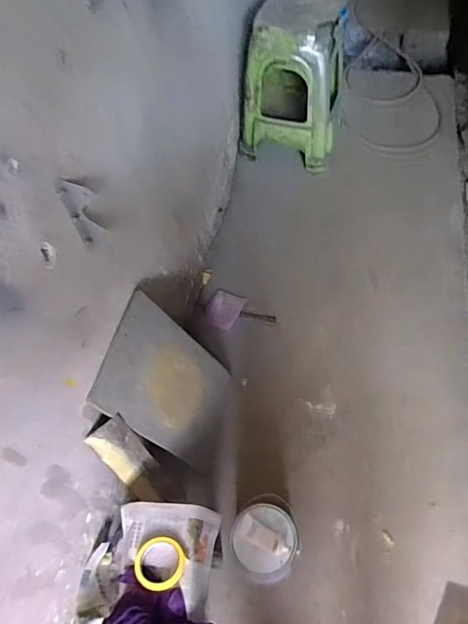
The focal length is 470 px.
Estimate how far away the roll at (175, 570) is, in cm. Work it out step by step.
Edge pixels: (160, 536), (160, 592)
Real size ≈ 11.3 cm
Size in the image = 592 − 536 = 56 px
Depth = focal length × real size ÷ size in the image = 470 × 11.3 ÷ 56 = 94.8 cm
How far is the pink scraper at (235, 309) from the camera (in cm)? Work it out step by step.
Edge pixels: (209, 297), (276, 324)
Real size ≈ 23.8 cm
Size in the image = √((276 − 209)² + (324 − 297)²) = 72 px
Depth = focal length × real size ÷ size in the image = 470 × 23.8 ÷ 72 = 155.4 cm
